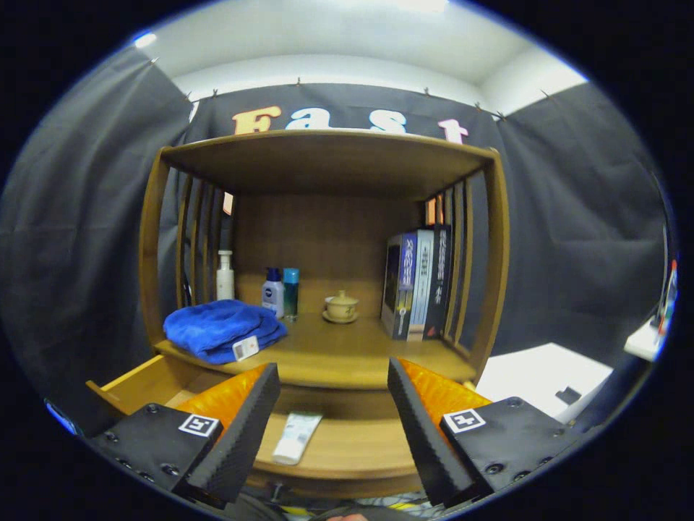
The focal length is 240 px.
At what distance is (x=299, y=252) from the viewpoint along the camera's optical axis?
63.9cm

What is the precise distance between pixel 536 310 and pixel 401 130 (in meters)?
1.36

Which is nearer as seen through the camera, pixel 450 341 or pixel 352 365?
pixel 352 365

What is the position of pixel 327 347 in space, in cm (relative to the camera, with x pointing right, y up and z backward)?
(-3.5, -18.7, -41.6)

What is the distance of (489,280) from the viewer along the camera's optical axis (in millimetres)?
319

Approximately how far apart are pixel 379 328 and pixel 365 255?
0.739ft

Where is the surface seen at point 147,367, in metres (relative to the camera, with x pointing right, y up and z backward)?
(-0.327, -0.199, -0.244)

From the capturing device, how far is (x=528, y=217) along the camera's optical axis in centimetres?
100.7

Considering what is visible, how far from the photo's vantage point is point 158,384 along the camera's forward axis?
9.91 inches

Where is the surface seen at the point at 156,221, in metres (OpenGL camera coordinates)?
(-0.330, 0.083, -0.310)

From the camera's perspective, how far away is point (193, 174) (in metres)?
0.40

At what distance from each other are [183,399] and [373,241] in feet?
2.08

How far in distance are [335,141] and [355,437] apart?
21.34 inches

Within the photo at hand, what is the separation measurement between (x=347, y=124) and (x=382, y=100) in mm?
340

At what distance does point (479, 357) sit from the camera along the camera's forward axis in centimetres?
30.1

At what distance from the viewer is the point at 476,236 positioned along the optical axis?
2.916 ft

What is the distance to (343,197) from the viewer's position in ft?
2.09

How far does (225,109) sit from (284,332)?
1495 millimetres

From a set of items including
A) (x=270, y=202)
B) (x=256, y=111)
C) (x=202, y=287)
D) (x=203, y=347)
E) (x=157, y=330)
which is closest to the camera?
(x=203, y=347)

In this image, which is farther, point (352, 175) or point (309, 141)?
point (352, 175)

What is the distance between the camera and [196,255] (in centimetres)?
44.7

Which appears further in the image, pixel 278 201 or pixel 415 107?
pixel 415 107

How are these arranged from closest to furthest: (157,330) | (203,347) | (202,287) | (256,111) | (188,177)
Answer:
(203,347)
(157,330)
(188,177)
(202,287)
(256,111)
